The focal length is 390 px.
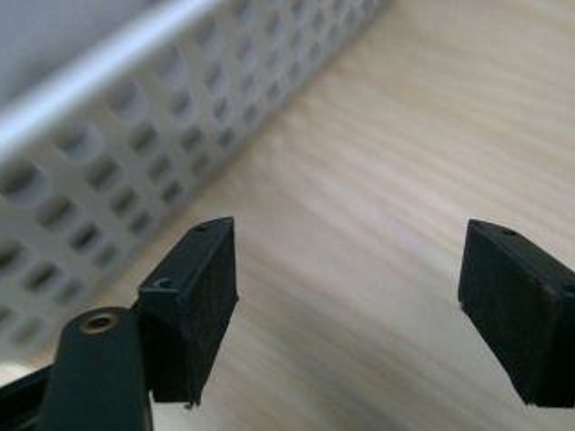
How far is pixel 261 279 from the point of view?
136 mm

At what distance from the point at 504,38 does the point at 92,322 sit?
0.717 feet

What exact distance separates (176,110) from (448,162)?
10.7 cm

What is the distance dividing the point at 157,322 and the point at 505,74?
7.46 inches

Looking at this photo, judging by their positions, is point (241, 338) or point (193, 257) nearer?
point (193, 257)

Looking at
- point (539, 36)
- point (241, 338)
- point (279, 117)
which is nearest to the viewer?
point (241, 338)

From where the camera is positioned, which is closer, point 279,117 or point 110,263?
point 110,263

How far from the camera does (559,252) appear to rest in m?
0.137

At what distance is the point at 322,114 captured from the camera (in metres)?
0.170

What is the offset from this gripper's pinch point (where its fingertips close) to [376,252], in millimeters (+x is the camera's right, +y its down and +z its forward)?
(17, 5, 28)

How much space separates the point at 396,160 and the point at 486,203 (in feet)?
0.127

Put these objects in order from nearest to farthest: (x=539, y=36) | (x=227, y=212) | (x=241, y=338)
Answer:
(x=241, y=338), (x=227, y=212), (x=539, y=36)

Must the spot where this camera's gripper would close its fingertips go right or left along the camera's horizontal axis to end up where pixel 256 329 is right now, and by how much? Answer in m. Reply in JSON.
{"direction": "left", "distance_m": 0.026}

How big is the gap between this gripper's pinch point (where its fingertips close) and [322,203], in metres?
0.040

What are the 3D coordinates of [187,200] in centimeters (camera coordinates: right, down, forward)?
(-3.8, -0.6, 15.0)

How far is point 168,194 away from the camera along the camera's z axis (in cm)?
13.8

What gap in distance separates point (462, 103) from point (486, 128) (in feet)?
0.054

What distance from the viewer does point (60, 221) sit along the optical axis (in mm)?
106

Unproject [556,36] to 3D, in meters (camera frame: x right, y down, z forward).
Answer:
(0.138, -0.092, 0.192)

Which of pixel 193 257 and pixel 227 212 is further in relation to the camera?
pixel 227 212

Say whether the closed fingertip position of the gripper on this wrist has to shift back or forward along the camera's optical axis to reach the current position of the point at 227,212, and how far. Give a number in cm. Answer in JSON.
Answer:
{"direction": "forward", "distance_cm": 3.7}

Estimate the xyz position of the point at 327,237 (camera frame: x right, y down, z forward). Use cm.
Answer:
(1.5, 0.8, 14.3)

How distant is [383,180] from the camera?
0.153 meters

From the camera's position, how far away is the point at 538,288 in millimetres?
65

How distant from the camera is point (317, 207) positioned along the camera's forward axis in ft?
0.487

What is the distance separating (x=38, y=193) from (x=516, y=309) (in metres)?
0.109

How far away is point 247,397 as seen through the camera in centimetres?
11.9
